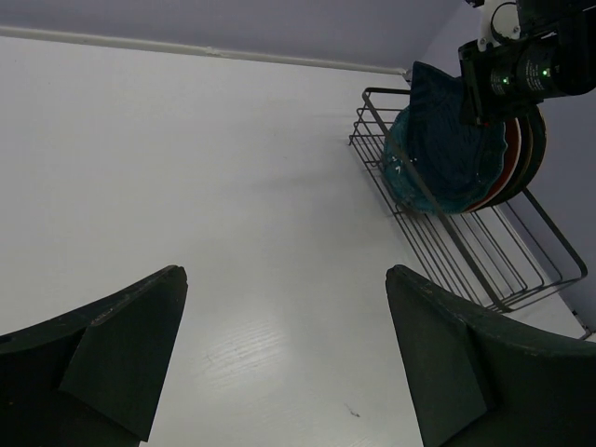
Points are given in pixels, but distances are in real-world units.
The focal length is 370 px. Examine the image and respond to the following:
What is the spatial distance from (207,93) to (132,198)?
0.25 m

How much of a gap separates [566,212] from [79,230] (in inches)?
32.95

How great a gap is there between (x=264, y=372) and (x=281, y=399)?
0.110 ft

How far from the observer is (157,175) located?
48.0 centimetres

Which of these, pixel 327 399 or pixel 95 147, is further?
pixel 95 147

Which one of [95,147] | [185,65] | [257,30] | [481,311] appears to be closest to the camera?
[481,311]

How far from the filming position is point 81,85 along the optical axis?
50.7 cm

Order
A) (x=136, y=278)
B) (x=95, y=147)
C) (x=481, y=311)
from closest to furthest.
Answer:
(x=481, y=311), (x=136, y=278), (x=95, y=147)

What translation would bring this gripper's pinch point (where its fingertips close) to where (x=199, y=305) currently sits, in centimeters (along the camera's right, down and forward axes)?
(-10.9, 7.1, 26.3)

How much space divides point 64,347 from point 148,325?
0.04 metres

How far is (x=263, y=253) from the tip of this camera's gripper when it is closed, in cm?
33.6

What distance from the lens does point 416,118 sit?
1.847 ft

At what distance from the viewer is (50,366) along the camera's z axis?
0.226 feet

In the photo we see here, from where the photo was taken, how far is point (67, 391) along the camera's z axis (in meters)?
0.07

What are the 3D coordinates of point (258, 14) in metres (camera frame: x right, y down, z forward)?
(-0.078, -0.394, 0.663)

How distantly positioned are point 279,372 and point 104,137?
0.37 meters

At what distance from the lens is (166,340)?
0.418ft

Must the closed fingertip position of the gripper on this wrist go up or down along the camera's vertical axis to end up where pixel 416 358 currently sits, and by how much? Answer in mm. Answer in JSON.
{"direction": "down", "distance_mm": 25}

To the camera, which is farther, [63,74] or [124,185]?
[63,74]

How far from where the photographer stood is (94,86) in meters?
0.52

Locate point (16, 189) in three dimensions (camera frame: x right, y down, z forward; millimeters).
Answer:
(-314, -43, 398)

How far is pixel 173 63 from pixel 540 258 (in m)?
0.80

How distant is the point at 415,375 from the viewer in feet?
0.38

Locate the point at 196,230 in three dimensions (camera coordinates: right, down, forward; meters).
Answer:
(-0.131, 0.002, 0.461)

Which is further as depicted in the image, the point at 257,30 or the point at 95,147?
the point at 257,30

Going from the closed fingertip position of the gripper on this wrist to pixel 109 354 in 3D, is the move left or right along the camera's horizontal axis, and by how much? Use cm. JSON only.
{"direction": "left", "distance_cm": 4.2}

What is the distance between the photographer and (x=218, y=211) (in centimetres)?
48.8
